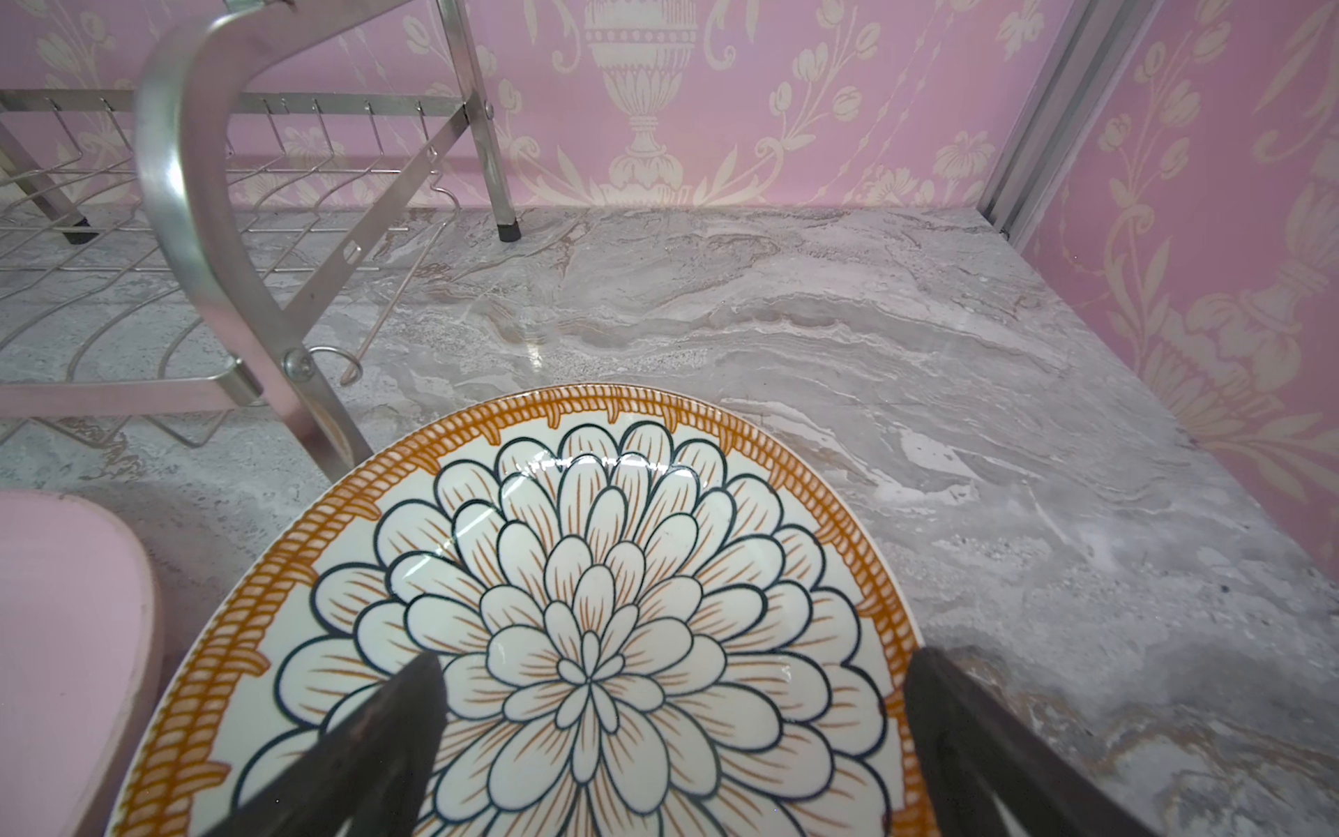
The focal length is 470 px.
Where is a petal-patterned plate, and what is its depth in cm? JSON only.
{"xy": [602, 552], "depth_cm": 19.3}
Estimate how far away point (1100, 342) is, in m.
0.28
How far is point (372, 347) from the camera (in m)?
0.28
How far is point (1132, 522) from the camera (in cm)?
20.5
